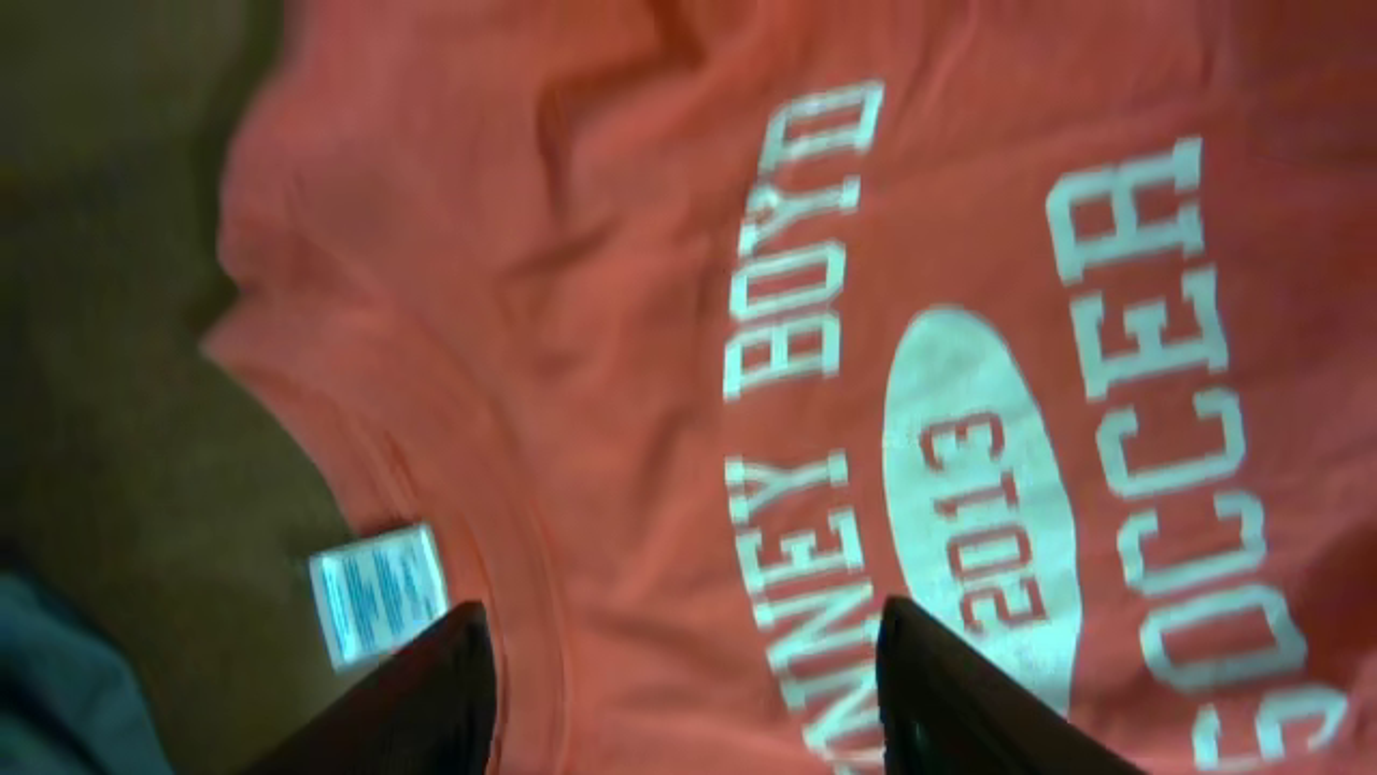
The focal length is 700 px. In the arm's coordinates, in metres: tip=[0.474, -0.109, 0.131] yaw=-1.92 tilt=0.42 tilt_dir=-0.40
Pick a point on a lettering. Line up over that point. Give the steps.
Lettering: at (835, 265)
Where the gripper would land: (680, 474)
Gap right in the picture ~ 0.050 m
Gap up in the picture ~ 0.069 m
Picture right, in the arm's axes = (cos(yaw), sin(yaw)) = (cos(-1.92), sin(-1.92)) = (-0.342, -0.940)
Picture up, in the arm's axes = (-sin(yaw), cos(yaw)) = (0.940, -0.342)
Move = gap right * picture right + gap up * picture up = 0.050 * (-0.342, -0.940) + 0.069 * (0.940, -0.342) = (0.048, -0.071) m
Target = tip + move = (0.474, -0.109) + (0.048, -0.071) = (0.522, -0.180) m
Distance to move = sqrt(0.048**2 + (-0.071)**2) = 0.086 m
Lined up before the move (within 0.02 m)? 0.086 >= 0.02, so no
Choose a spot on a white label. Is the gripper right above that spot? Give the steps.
White label: at (379, 593)
Where the gripper would land: (680, 474)
Gap right in the picture ~ -0.099 m
Gap up in the picture ~ -0.040 m
Picture right, in the arm's axes = (cos(yaw), sin(yaw)) = (cos(-1.92), sin(-1.92)) = (-0.342, -0.940)
Picture up, in the arm's axes = (-sin(yaw), cos(yaw)) = (0.940, -0.342)
Move = gap right * picture right + gap up * picture up = -0.099 * (-0.342, -0.940) + (-0.040) * (0.940, -0.342) = (-0.004, 0.107) m
Target = tip + move = (0.474, -0.109) + (-0.004, 0.107) = (0.470, -0.002) m
Distance to move = sqrt((-0.004)**2 + 0.107**2) = 0.107 m
Lined up (within 0.02 m)? 0.107 >= 0.02, so no
